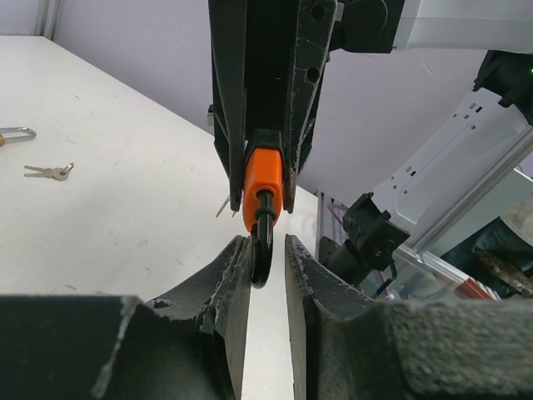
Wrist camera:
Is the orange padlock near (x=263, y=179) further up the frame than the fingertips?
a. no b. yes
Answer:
b.
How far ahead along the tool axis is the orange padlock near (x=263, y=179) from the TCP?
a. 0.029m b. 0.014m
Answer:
a.
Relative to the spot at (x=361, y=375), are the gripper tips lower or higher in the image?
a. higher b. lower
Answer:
a.
